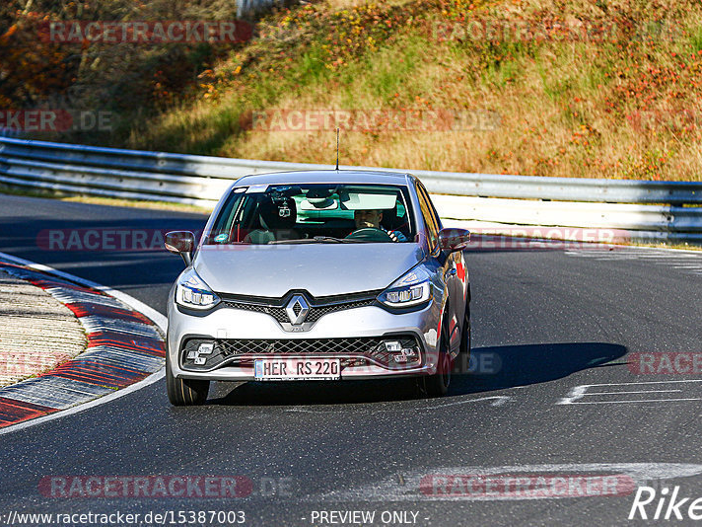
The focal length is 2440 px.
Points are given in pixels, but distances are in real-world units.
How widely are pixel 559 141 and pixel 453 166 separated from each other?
244 centimetres

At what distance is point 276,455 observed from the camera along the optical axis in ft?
45.9

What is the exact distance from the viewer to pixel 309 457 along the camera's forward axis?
13838 mm

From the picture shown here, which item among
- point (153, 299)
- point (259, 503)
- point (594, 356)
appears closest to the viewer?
point (259, 503)

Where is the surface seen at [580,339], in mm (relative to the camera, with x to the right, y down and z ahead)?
(2075, 692, 22035)

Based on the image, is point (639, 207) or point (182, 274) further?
point (639, 207)

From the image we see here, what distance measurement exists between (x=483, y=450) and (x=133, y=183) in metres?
39.5

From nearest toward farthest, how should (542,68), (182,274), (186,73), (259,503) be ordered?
(259,503)
(182,274)
(542,68)
(186,73)

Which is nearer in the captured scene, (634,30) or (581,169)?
(581,169)

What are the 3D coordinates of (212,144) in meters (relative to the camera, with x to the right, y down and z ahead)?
(-3.68, -3.15, 64.65)

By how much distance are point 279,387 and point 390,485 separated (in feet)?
19.5

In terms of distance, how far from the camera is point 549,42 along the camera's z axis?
63.1 metres

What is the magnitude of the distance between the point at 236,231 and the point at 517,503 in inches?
295

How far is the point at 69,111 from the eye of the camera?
7374 centimetres

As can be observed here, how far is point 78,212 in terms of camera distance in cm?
4594

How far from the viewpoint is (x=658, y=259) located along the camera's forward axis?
112 feet

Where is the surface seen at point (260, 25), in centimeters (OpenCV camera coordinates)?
(-285, -752, 7689)

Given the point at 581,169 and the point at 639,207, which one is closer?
the point at 639,207

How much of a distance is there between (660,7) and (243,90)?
44.5ft

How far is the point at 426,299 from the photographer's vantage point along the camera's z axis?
16497mm

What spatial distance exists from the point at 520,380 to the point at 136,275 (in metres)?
13.6

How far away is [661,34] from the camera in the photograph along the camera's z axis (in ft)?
198

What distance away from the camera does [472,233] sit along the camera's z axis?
42.4 meters
